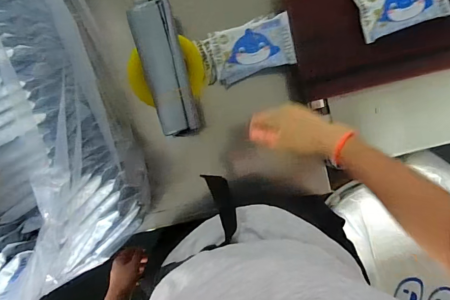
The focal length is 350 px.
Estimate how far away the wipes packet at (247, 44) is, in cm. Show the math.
Edge pixels: (205, 65), (292, 39)
Physical size ≈ 15.9 cm
Size in pixels = √((292 − 205)² + (65 − 39)²) = 91 px
Depth = focal length × physical size ÷ size in pixels = 350 × 15.9 ÷ 91 = 61.2 cm
